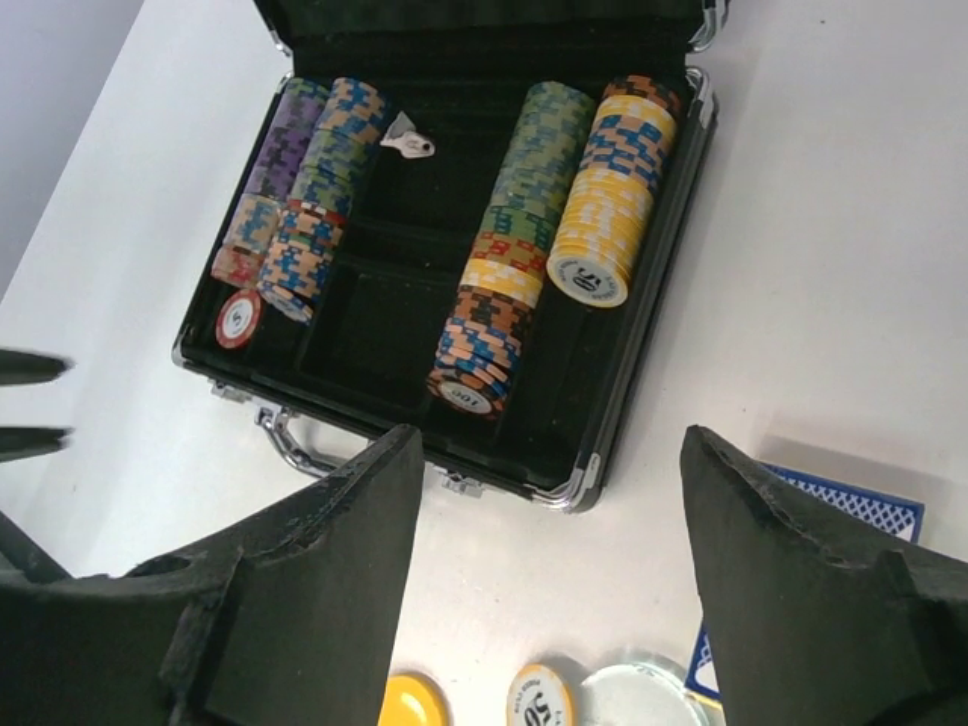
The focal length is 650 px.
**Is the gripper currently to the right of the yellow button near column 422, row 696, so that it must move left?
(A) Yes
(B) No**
A

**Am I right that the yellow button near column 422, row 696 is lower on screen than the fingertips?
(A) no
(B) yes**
B

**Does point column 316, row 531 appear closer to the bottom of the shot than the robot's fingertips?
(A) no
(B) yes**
B

